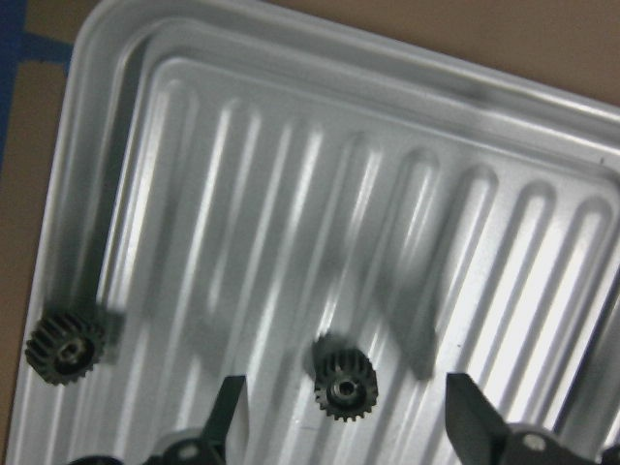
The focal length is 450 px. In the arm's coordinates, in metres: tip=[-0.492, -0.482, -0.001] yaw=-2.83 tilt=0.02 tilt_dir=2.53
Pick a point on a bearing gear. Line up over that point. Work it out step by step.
Bearing gear: at (65, 343)
Where the gripper would land: (345, 394)
Error right in the picture ~ -0.090 m
Error up in the picture ~ 0.027 m
Picture right, in the arm's axes = (cos(yaw), sin(yaw)) = (cos(-2.83), sin(-2.83)) = (-0.952, -0.307)
Picture up, in the arm's axes = (-sin(yaw), cos(yaw)) = (0.307, -0.952)
Move = error right * picture right + error up * picture up = -0.090 * (-0.952, -0.307) + 0.027 * (0.307, -0.952) = (0.094, 0.002) m
Target = tip + move = (-0.492, -0.482) + (0.094, 0.002) = (-0.398, -0.480) m
Distance to move = sqrt(0.094**2 + 0.002**2) = 0.094 m
Already lined up (within 0.02 m)? 0.094 >= 0.02, so no
